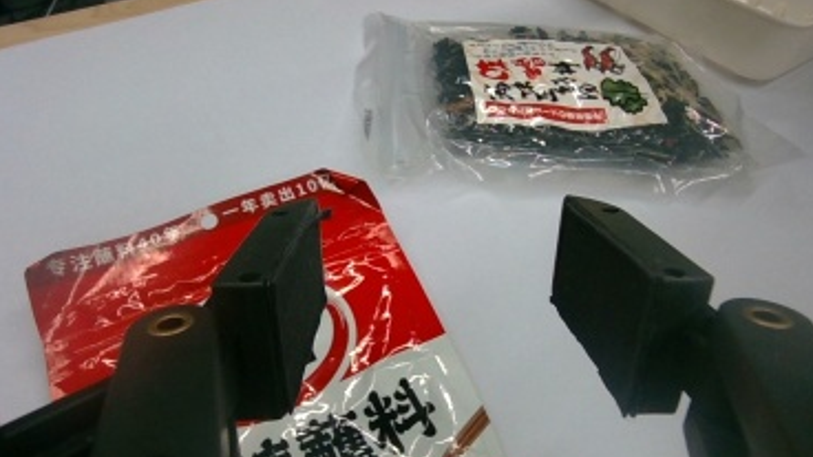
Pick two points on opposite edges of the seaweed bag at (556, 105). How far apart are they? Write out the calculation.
Physical span ≈ 26.4 cm
Endpoints: (355, 94), (739, 115)
Apparent span = √((739 − 355)² + (115 − 94)²) = 385 px
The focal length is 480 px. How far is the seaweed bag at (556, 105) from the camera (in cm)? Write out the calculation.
Depth = focal length × physical span ÷ apparent span = 480 × 26.4 ÷ 385 = 32.9 cm
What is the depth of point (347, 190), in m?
0.235
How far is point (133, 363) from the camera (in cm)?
6.6
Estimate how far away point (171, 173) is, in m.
0.274
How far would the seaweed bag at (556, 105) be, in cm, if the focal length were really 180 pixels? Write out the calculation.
Depth = focal length × physical span ÷ apparent span = 180 × 26.4 ÷ 385 = 12.3 cm
